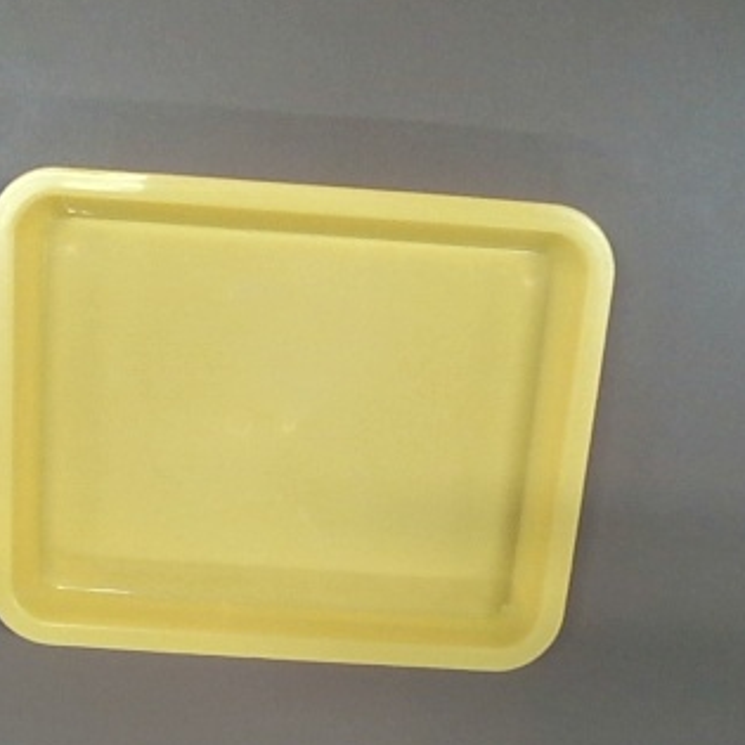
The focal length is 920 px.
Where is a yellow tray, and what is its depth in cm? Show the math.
Location: (289, 410)
Edges: (273, 655), (304, 186)
Size in pixels = sqrt((304 - 273)^2 + (655 - 186)^2) = 470 px
Actual size ≈ 26.4 cm
Depth = focal length * actual size / size in pixels = 920 * 26.4 / 470 = 51.7 cm
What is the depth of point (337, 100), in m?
0.49
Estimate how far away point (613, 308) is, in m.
0.52
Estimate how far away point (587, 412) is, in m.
0.50
